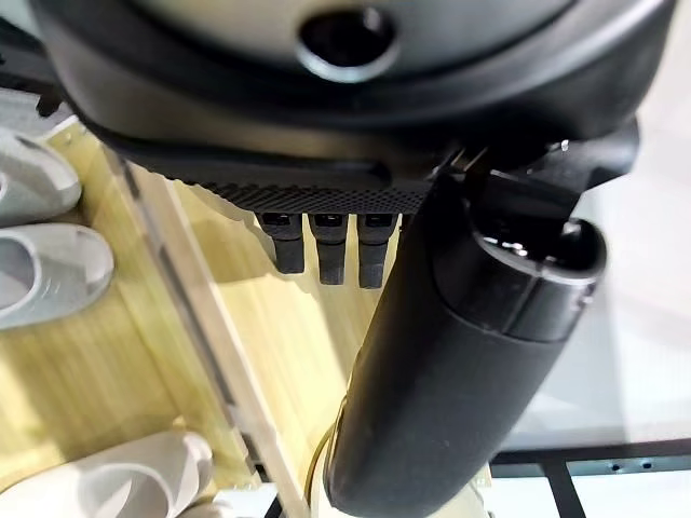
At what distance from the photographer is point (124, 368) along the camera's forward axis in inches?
16.53

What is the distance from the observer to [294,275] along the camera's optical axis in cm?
20.1

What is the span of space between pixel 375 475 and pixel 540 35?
96mm

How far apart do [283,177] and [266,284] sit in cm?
12.4

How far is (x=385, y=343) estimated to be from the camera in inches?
2.83

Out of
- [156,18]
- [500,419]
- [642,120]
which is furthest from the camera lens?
[642,120]

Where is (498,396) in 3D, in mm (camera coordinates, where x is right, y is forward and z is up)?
(27, 65, -25)

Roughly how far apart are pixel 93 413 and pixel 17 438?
70 millimetres

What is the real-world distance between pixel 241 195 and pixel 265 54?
0.045m

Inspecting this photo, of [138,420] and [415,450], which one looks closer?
[415,450]

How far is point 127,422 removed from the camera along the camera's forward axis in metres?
0.409

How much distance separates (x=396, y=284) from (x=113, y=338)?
48.1 centimetres

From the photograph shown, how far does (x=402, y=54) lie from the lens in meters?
0.044

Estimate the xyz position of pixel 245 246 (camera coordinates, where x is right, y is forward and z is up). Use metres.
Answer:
(-0.059, 0.168, 0.013)

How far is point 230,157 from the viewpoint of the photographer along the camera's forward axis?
5.8 cm

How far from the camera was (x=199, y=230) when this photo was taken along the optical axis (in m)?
0.147

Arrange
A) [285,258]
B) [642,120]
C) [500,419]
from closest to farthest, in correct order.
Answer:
[500,419]
[285,258]
[642,120]

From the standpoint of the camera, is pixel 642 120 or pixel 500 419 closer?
pixel 500 419

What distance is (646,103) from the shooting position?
0.914 ft

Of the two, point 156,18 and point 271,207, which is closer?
point 156,18

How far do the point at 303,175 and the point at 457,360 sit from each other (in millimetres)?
47

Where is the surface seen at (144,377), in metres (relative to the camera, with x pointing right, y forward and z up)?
(-0.290, 0.439, -0.140)

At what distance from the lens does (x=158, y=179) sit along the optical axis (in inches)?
5.41
